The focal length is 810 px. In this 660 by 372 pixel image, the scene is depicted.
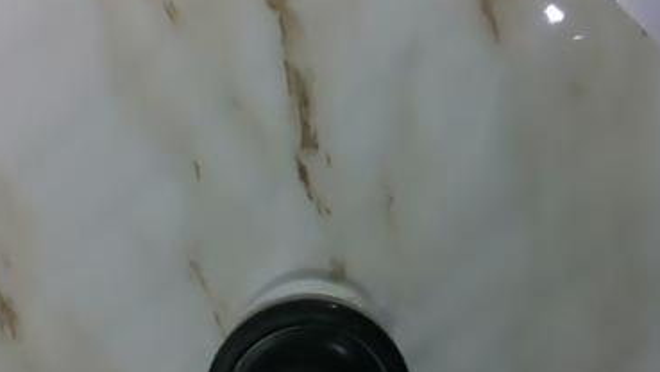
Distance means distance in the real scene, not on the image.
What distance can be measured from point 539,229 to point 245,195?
12.9 centimetres

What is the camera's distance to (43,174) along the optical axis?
0.351 meters

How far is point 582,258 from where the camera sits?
0.357 metres

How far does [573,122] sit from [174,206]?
17.9 cm

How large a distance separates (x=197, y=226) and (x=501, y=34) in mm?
158

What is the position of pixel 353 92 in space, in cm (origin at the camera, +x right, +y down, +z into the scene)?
(1.0, -4.1, 35.5)

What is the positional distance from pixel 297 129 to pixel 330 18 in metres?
0.051

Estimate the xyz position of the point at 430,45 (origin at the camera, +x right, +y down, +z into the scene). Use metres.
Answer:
(0.044, -0.062, 0.356)

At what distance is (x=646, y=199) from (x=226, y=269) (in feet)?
0.611

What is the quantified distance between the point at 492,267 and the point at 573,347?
49 mm

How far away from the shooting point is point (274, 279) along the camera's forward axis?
1.163ft

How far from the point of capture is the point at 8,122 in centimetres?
35.1

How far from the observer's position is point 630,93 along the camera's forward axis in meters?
0.358

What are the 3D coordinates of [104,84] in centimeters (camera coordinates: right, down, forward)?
(-9.9, -4.4, 35.2)

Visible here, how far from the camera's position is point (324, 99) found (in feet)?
1.165

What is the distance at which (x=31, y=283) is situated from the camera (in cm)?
35.1

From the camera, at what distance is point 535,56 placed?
1.172 feet

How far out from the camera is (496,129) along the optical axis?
35.6cm
